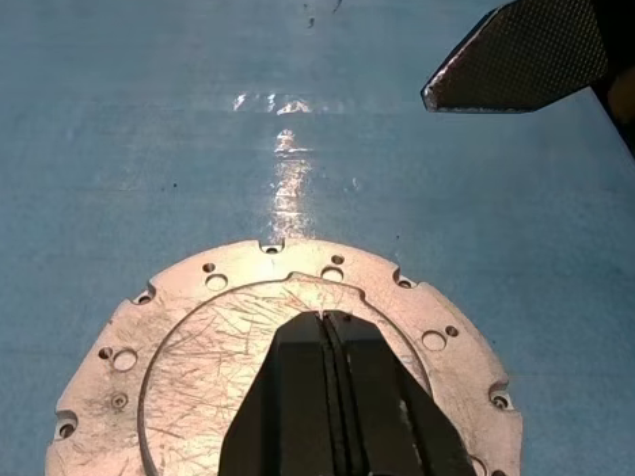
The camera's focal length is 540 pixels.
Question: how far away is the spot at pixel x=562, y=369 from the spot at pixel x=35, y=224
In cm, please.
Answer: 19.0 cm.

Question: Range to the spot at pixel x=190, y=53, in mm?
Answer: 269 mm.

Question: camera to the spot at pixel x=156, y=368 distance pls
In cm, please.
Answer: 10.8 cm.

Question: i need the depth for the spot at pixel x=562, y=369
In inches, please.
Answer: 6.7 in.

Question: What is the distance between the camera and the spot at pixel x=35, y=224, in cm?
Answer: 19.6 cm.

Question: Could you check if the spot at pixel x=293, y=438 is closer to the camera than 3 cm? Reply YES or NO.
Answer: NO.

